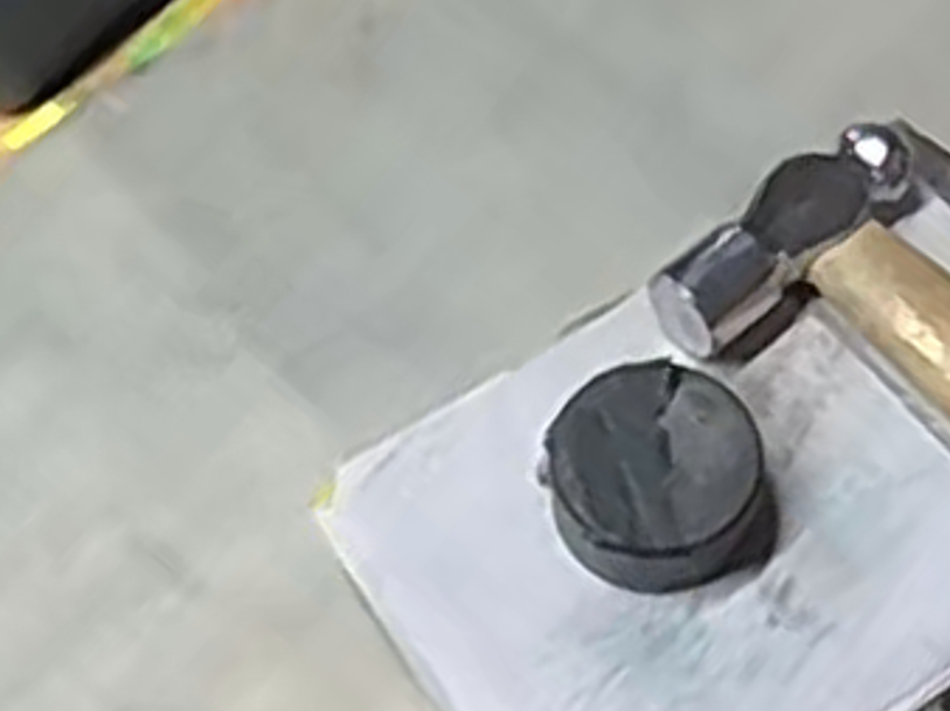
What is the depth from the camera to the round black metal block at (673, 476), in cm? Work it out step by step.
Opposite edges: (540, 479), (772, 480)
Physical size parallel to the image plane ≈ 4.3 cm
Apparent size = sqrt((772 - 540)^2 + (480 - 479)^2) = 232 px
Focal length ≈ 1750 px
Depth = focal length * physical size / apparent size = 1750 * 4.3 / 232 = 32.4 cm
